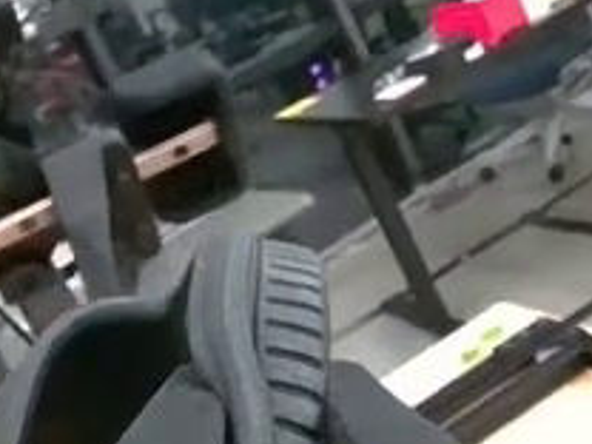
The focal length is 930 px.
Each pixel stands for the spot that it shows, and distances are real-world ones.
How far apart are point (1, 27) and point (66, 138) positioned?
43 mm

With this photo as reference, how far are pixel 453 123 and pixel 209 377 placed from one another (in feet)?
13.863

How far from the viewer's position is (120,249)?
0.935 ft

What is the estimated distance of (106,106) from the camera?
32.3 centimetres

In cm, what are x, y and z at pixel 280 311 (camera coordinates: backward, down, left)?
(-10.7, 1.0, 0.2)

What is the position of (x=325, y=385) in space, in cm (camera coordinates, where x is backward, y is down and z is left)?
(-10.0, 1.8, -0.3)

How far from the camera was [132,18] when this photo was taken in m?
4.059

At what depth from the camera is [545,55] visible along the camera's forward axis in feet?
12.784

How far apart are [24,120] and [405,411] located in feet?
0.786

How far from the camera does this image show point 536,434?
0.762m

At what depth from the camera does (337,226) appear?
405.3 centimetres

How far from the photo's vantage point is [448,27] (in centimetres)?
279.2

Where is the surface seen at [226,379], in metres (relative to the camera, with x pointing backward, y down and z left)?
(-0.096, 0.016, 0.008)

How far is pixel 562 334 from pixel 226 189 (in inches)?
23.17

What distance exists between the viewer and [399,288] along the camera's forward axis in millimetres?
3491

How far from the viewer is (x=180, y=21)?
4110mm
